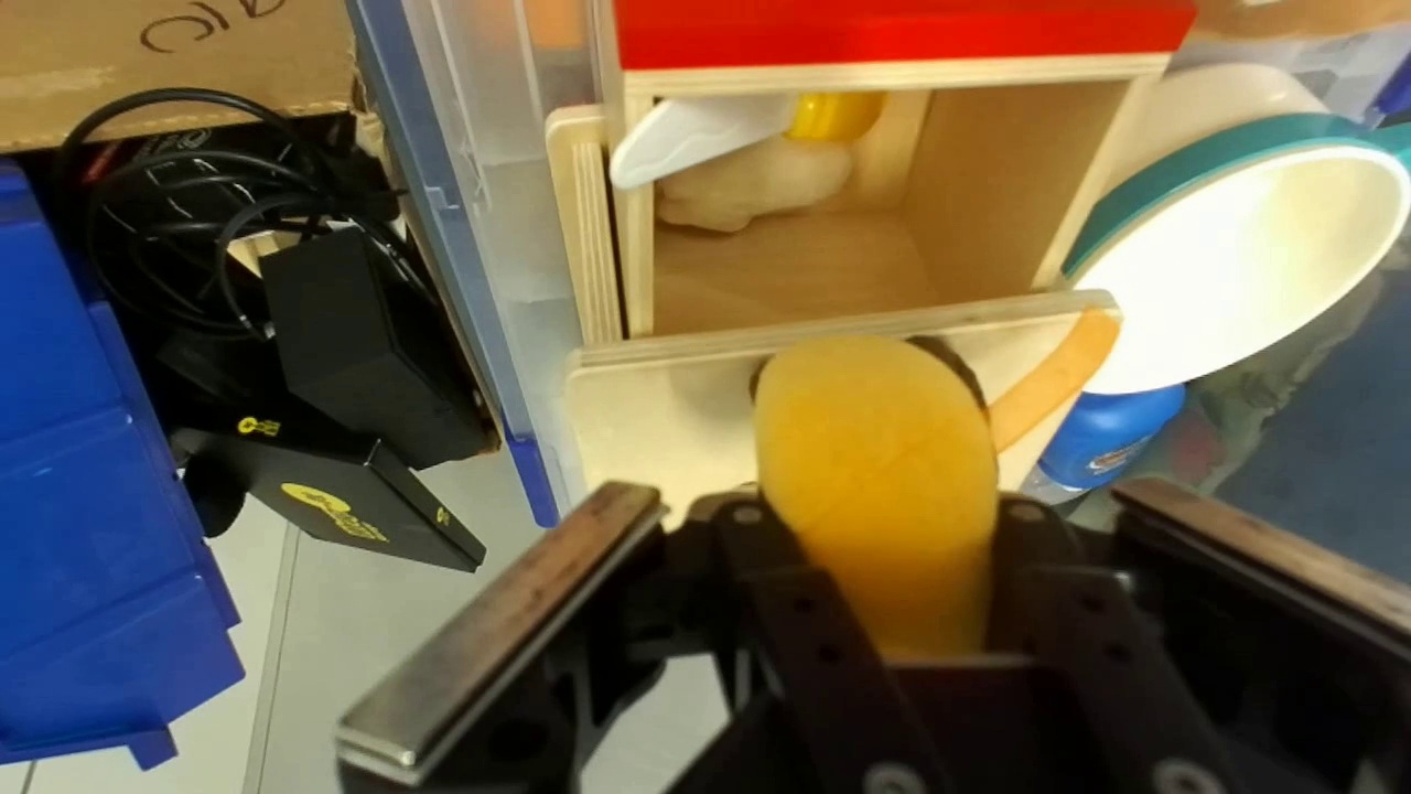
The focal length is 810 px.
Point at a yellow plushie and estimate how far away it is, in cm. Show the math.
Position in the image: (879, 472)
Edge pixels: (774, 508), (997, 487)
Size in pixels = sqrt((997 - 774)^2 + (508 - 487)^2) = 224 px
Actual size ≈ 3.6 cm
Depth = focal length * actual size / size in pixels = 810 * 3.6 / 224 = 13.0 cm
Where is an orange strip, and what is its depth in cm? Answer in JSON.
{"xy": [1055, 378], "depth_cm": 23.1}
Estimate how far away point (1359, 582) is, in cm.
10.5
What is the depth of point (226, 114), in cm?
40.1
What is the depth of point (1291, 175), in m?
0.285
